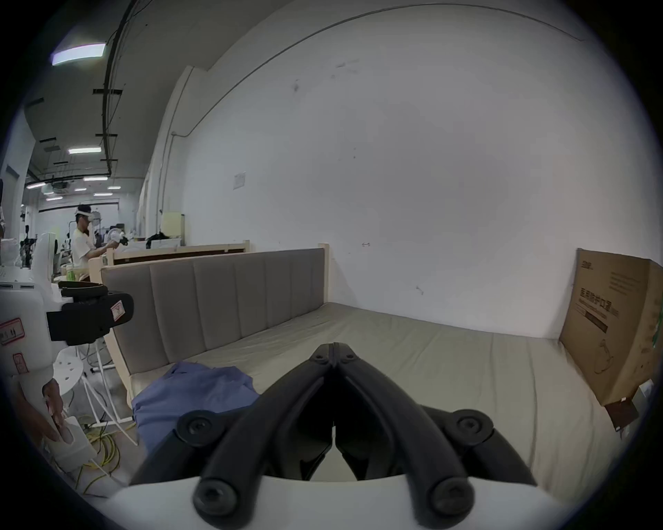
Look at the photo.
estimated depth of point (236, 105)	1.794 m
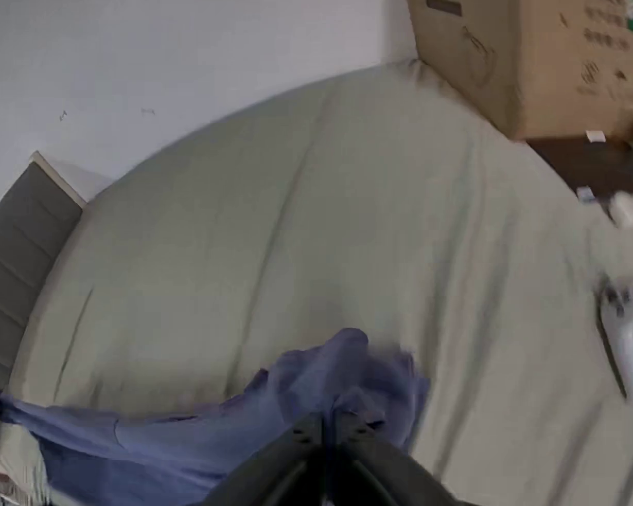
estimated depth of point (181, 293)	0.424 m
